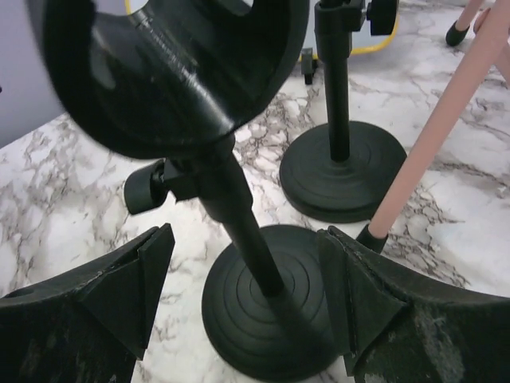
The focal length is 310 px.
**Which direction, left or right, do you sweep the pink tripod leg at (491, 39) to get it farther from the gripper, as the camera sees it?**
Right.

**Relative to the pink tripod leg at (491, 39), does the gripper go away from or toward it when sliding slightly right in the camera's view?**
Toward.

